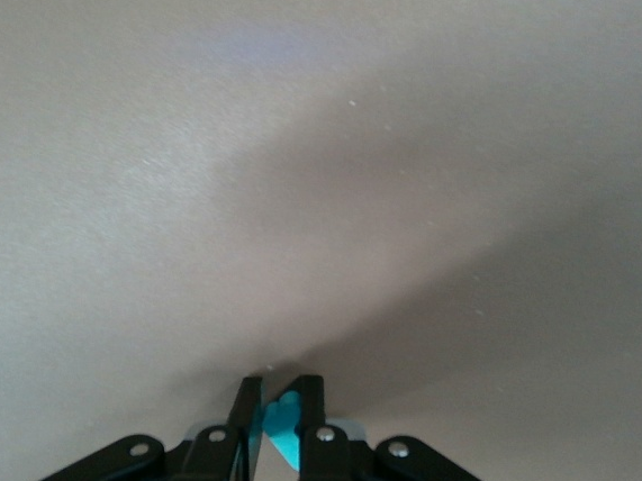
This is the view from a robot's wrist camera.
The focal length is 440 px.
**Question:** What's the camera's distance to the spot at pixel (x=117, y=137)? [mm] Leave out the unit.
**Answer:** 144

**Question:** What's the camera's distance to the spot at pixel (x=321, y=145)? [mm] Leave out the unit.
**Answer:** 142

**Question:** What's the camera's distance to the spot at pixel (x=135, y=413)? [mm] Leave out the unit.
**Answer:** 162

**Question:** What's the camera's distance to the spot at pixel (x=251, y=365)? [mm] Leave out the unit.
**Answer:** 157

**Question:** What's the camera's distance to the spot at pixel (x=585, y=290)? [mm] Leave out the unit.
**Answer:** 148

